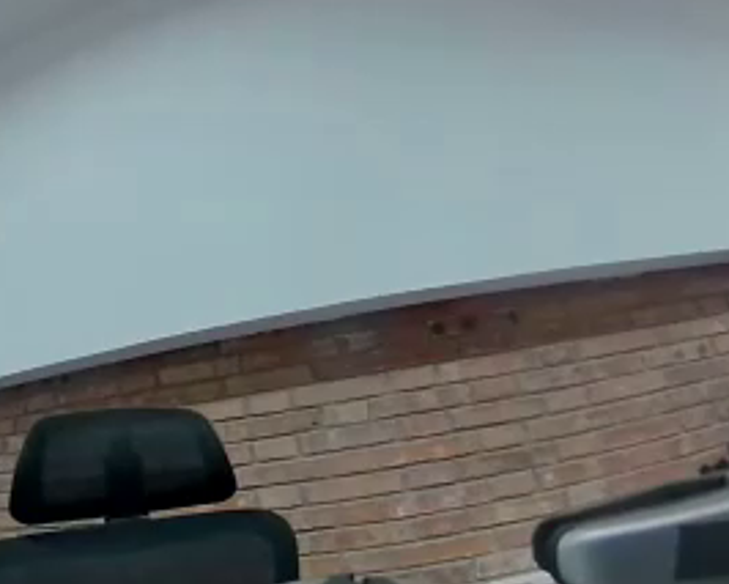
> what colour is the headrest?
it's black, or very dark.
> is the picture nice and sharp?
no, it's fairly soft and blurry, with little fine detail.
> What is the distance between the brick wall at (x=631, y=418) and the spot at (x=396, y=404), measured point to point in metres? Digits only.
0.603
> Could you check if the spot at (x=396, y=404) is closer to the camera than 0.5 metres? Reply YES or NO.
NO.
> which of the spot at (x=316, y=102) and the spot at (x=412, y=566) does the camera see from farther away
spot at (x=316, y=102)
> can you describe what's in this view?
a brick wall runs across the lower part of the photo, with a big plain surface above it. in front of the wall there's what looks like a chair back with a headrest at the lower left. part of another object with a smooth, shiny surface pokes in at the lower right.
